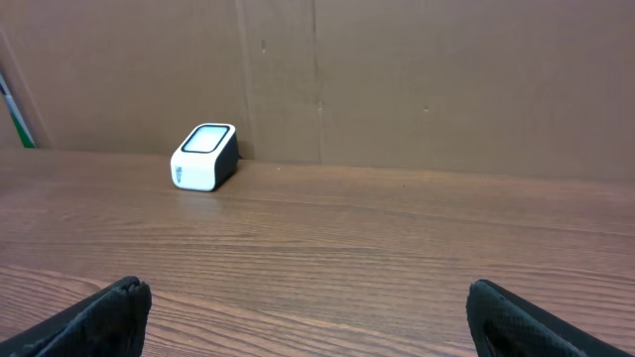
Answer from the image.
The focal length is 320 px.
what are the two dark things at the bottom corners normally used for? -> Gripping and holding objects
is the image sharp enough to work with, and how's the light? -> Yes, it's reasonably sharp with soft, fairly even and slightly dim lighting.
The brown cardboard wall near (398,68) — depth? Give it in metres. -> roughly 0.55 meters
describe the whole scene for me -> A mostly empty wood-grain surface runs back to a plain brown cardboard-like panel. A small white boxy object with a dark-rimmed pale blue face sits toward the back left, and a bit of something green and white shows at the left edge. Two dark gripper fingers poke in from the bottom corners.
